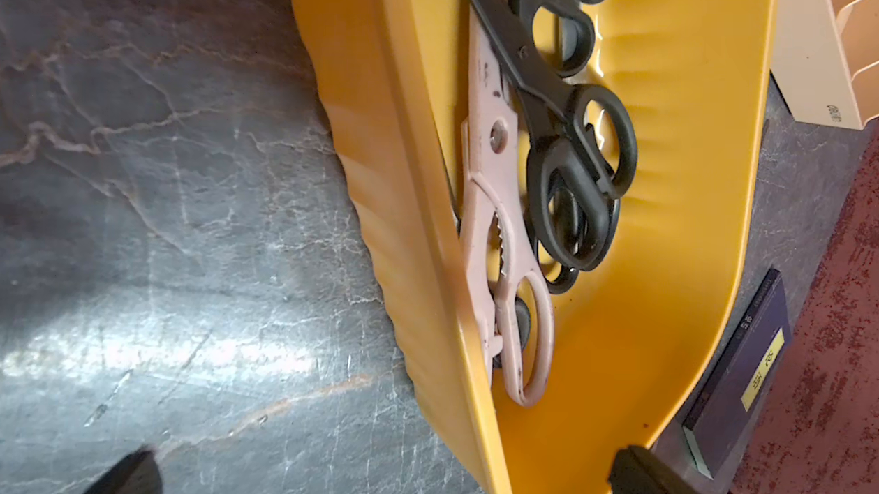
> is the scissors located at (490, 129) left of the jaws
No.
> What vertical offset, in the gripper frame, lies between the scissors located at (490, 129) and the gripper's approach axis?
3.4 centimeters up.
> How much farther forward along the approach axis is the scissors located at (490, 129) than the fingertips?
10.1 centimeters.
